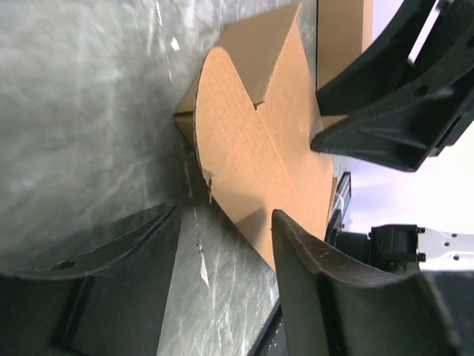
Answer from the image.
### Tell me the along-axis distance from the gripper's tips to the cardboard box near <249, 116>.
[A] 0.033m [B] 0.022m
A

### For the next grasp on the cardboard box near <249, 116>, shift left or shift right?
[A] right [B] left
A

